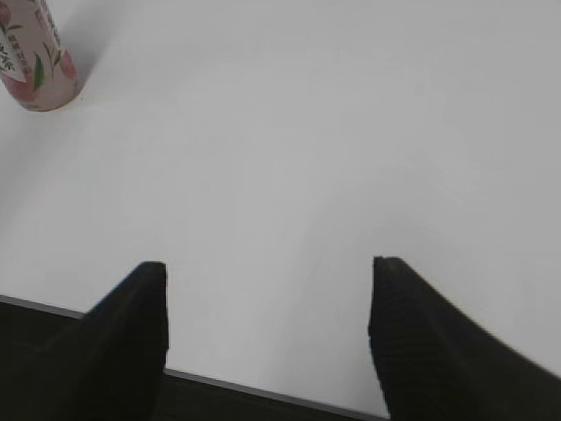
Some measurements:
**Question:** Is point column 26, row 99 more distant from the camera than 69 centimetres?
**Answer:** No.

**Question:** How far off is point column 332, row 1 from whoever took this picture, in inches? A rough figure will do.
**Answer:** Close to 23 inches.

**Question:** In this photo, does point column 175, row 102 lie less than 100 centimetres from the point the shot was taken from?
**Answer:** Yes.

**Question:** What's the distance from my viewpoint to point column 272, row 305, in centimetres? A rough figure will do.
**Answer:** Around 37 centimetres.

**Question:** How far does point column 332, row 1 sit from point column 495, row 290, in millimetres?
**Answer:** Somewhere around 372 millimetres.

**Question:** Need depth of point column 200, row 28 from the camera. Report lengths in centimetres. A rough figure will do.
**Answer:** 55 centimetres from the camera.

